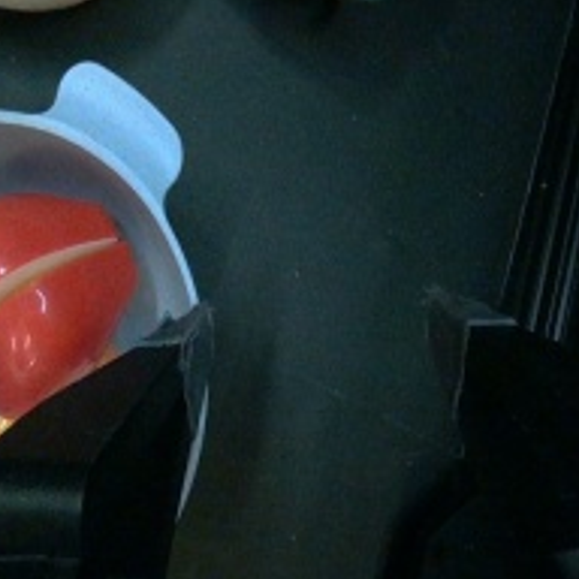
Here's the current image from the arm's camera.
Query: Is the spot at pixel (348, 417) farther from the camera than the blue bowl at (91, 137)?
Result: Yes
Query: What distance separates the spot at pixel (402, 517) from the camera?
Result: 22.5 centimetres
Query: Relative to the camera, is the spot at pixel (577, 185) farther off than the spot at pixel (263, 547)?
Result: Yes
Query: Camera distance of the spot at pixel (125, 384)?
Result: 9.7 centimetres
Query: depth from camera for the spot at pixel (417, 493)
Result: 22.5 centimetres
